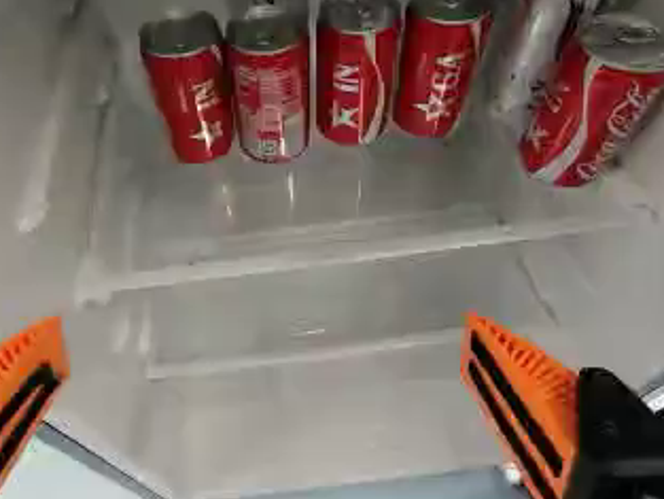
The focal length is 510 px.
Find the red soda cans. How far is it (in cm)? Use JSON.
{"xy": [357, 64], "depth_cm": 34.5}
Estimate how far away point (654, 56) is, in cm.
28.5
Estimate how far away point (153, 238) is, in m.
0.54
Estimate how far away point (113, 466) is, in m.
0.42
